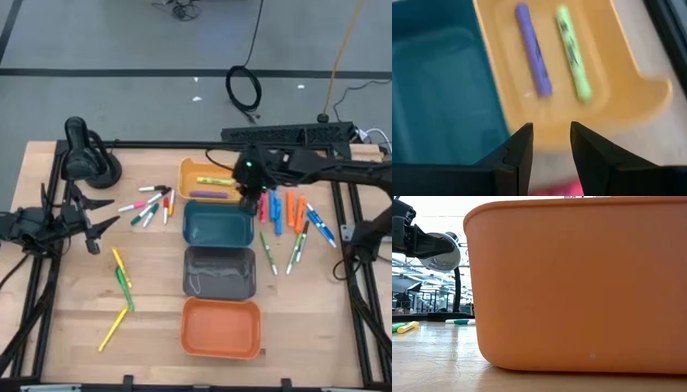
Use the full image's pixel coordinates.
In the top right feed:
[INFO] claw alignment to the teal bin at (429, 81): 5 inches to the left; 0 inches up
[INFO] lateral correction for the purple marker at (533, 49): Left
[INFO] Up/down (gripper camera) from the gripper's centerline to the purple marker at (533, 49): Up
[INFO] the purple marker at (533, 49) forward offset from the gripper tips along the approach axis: 5 inches
